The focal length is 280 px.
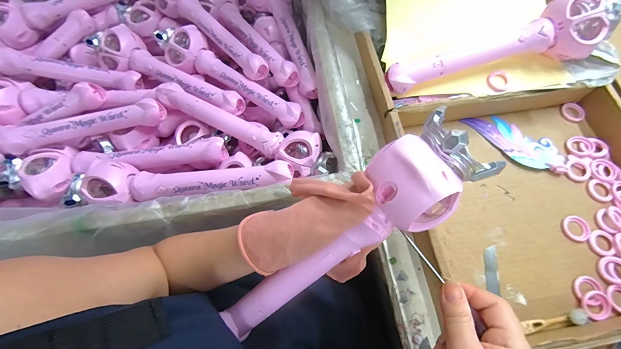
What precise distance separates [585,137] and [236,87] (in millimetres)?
632

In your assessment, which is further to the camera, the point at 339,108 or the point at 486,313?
the point at 339,108

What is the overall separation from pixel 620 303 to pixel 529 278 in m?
0.118

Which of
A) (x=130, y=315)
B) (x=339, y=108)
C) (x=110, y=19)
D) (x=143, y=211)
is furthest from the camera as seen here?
(x=110, y=19)

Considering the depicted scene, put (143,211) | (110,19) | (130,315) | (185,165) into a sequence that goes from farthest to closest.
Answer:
(110,19) → (185,165) → (143,211) → (130,315)

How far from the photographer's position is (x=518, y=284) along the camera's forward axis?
39.8cm

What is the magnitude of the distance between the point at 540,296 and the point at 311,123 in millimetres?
448

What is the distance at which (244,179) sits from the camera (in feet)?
1.502

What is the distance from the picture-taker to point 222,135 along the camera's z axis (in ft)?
1.824

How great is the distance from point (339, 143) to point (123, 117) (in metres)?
0.386

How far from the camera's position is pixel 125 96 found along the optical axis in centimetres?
55.6

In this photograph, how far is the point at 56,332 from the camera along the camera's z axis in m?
0.165

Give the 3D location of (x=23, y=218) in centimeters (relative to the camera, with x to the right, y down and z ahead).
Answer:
(-42.0, 6.4, 41.6)

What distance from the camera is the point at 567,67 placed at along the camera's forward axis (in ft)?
1.617

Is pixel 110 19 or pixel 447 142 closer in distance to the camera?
pixel 447 142

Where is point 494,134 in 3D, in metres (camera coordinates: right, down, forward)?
(0.316, -0.068, 0.487)

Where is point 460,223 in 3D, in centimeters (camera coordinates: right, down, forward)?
(22.8, 7.5, 43.1)

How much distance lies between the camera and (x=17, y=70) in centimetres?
55.3

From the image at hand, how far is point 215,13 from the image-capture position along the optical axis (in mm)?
650

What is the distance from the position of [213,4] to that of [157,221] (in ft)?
1.664

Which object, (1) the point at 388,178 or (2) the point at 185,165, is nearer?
(1) the point at 388,178

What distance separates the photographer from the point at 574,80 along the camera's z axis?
47.4 centimetres
